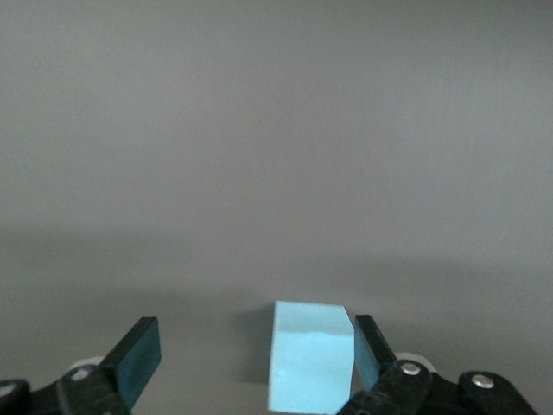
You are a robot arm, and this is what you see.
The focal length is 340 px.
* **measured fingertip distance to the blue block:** 8 centimeters.
